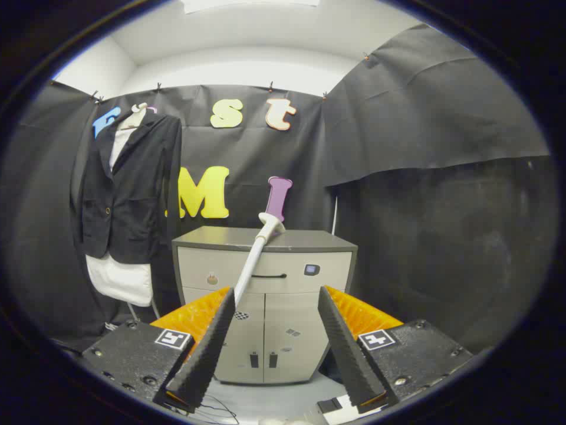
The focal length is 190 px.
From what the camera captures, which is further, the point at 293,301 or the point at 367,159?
the point at 367,159

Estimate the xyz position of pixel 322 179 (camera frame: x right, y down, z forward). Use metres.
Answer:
(0.230, -0.221, 1.068)

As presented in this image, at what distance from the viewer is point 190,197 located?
3.127ft

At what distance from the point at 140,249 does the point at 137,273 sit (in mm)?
102

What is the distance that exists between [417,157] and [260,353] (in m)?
0.947

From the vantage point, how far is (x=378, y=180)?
2.436 feet

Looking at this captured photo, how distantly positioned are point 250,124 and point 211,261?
937 millimetres

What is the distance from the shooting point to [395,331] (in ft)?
0.205

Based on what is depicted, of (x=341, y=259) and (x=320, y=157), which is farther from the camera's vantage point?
(x=320, y=157)

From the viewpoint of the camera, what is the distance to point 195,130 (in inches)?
37.31

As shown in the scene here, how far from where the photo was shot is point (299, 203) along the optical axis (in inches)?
43.86

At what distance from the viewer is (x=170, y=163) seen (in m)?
0.554

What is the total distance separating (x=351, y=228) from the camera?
933 mm

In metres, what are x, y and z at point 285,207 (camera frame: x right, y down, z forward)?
(0.016, -0.034, 1.115)

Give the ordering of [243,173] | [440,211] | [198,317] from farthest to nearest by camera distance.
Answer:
1. [243,173]
2. [440,211]
3. [198,317]

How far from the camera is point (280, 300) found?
1.646 feet

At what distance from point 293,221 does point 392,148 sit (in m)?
0.731
